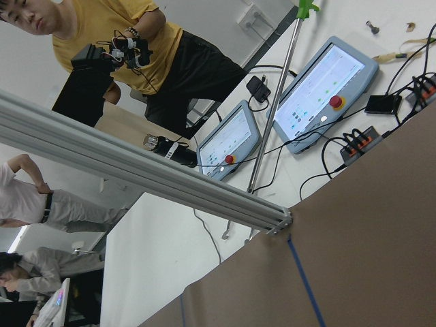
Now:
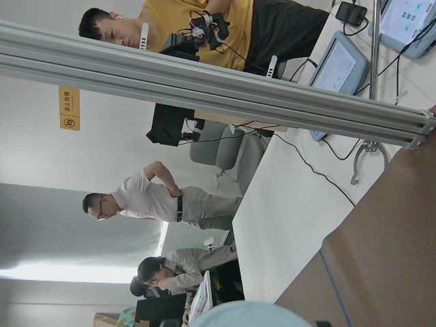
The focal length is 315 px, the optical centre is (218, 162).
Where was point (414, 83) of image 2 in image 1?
[287, 172]
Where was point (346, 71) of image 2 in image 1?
[242, 138]
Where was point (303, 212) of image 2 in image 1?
[177, 249]
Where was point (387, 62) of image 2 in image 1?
[274, 145]
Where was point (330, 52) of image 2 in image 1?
[234, 115]
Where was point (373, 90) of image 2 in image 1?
[258, 164]
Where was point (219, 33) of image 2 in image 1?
[140, 59]
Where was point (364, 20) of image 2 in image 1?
[266, 101]
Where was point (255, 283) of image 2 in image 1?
[114, 305]
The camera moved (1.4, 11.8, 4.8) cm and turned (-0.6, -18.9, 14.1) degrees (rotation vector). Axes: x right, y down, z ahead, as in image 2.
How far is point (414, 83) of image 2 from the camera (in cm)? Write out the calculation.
In image 1: (287, 172)
Lens distortion: small
Without the rotation = (287, 172) rotated by (0.6, 18.9, -14.1) degrees = (408, 136)
Parallax in y = 136 - 83 = 53 px
Pixels from centre = 136 - 162 = -26 px
Depth = (focal length * move down - pixels from centre * move ahead) / parallax = (315 * 11.8 - (-26) * 4.8) / 53 = (3717 - (-124.8)) / 53 = 3841.8 / 53 = 72.5 cm
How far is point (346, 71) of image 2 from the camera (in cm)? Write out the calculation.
In image 1: (242, 138)
Lens distortion: small
Without the rotation = (242, 138) rotated by (0.6, 18.9, -14.1) degrees = (344, 114)
Parallax in y = 114 - 71 = 43 px
Pixels from centre = 114 - 162 = -48 px
Depth = (focal length * move down - pixels from centre * move ahead) / parallax = (315 * 11.8 - (-48) * 4.8) / 43 = (3717 - (-230.4)) / 43 = 3947.4 / 43 = 91.8 cm
